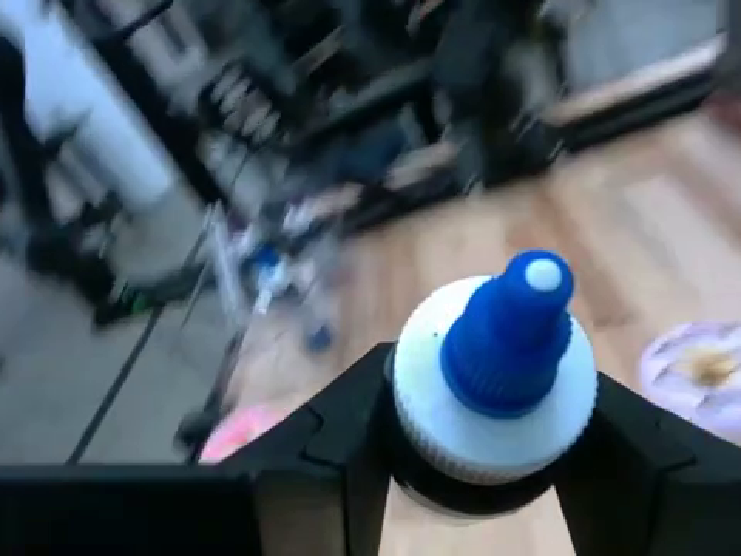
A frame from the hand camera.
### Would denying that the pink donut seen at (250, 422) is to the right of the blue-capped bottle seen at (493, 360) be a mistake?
no

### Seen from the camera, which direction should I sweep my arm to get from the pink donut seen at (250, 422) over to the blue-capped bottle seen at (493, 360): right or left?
right

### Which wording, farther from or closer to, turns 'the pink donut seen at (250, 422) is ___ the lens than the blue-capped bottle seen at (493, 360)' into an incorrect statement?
closer to

